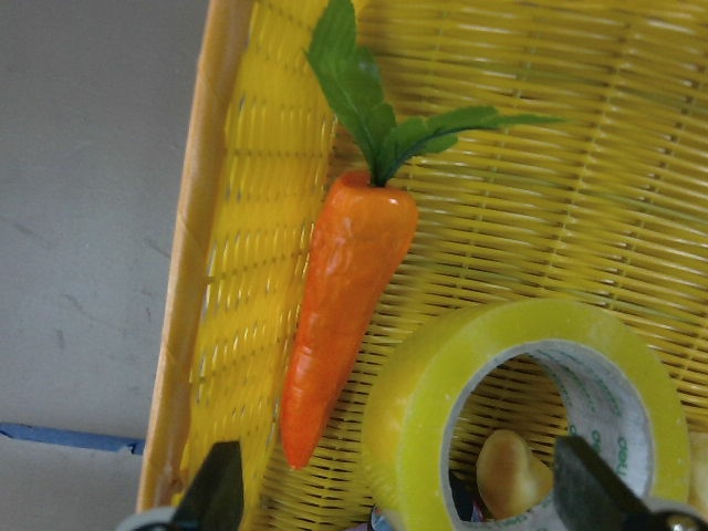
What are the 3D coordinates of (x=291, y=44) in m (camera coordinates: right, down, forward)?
(-0.024, -0.075, 0.175)

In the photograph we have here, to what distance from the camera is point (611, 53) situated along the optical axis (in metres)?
0.203

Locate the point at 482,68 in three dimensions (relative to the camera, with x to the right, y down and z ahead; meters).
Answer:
(0.050, -0.079, 0.208)

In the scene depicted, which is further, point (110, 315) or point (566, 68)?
point (110, 315)

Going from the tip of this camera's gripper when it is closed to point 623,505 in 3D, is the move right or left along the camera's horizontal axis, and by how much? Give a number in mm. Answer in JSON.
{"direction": "right", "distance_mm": 46}

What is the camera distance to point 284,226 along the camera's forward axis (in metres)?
0.210

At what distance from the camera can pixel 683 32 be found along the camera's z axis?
0.199 m

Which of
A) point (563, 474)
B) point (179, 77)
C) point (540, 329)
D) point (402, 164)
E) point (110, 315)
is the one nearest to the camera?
point (563, 474)

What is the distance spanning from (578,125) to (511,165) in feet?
0.100

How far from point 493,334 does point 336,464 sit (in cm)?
12.6

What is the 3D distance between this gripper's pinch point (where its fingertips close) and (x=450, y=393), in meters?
0.027

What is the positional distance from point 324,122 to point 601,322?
0.431ft

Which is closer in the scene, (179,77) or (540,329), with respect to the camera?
(540,329)

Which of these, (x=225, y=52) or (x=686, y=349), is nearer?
(x=225, y=52)

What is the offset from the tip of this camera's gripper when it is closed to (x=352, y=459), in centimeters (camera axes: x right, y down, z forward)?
(-1.5, 3.9, 9.6)

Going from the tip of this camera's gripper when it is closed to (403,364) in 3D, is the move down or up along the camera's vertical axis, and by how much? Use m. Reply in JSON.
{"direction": "up", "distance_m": 0.022}

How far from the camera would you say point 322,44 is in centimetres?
18.8

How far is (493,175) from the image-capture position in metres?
0.218

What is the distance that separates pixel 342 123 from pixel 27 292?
185mm

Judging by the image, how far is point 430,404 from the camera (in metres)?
0.167

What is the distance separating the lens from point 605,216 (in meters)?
0.219

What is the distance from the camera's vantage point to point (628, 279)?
225 mm

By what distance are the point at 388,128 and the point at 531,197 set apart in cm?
6.9

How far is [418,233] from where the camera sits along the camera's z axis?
0.227 meters

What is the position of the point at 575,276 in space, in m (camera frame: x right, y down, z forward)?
(0.095, 0.006, 0.226)

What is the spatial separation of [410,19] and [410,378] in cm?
14.1

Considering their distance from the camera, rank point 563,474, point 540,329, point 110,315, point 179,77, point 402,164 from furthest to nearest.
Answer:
point 110,315, point 179,77, point 402,164, point 540,329, point 563,474
